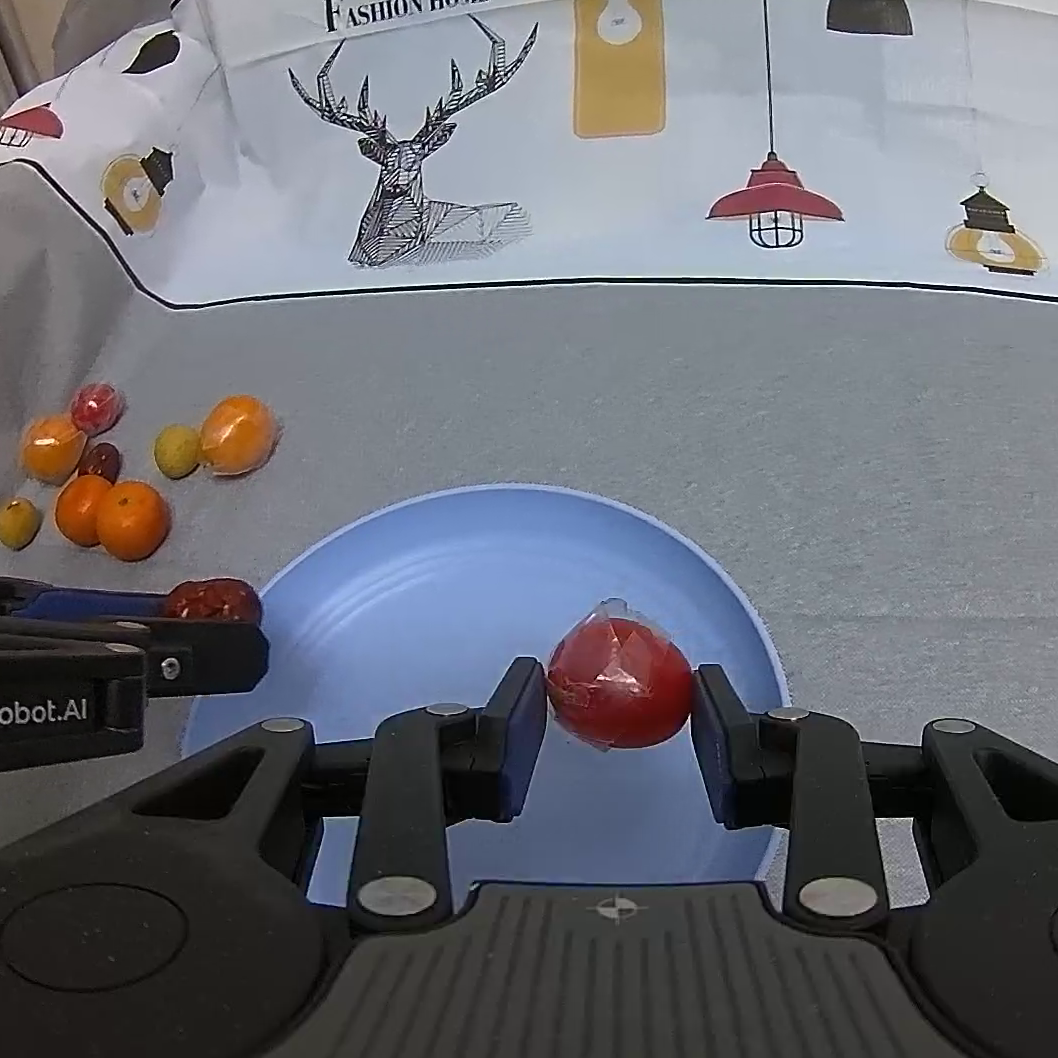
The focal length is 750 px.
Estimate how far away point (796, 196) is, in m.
0.425
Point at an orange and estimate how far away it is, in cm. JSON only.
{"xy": [134, 517], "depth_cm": 29.7}
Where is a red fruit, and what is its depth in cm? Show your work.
Location: (617, 680)
Endpoints: (561, 642), (679, 730)
Size in the image = sqrt((679 - 561)^2 + (730 - 642)^2) = 147 px
Real size: about 2.9 cm
Distance = focal length * real size / size in the image = 750 * 2.9 / 147 = 14.8 cm
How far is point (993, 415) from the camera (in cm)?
31.5
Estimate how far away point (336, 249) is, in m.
0.467
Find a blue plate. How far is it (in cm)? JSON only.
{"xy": [417, 603], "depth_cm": 27.5}
